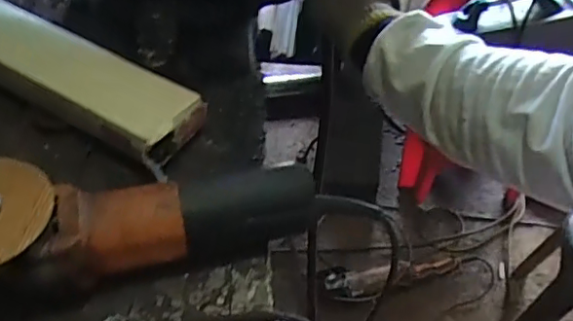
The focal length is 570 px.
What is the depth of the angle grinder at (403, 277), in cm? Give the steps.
Endpoints: (324, 287), (458, 265)
True span ≈ 34.4 cm
Span in pixels = √((458 - 324)² + (287 - 265)²) = 136 px
Depth = focal length × true span / span in pixels = 570 × 34.4 / 136 = 144.2 cm
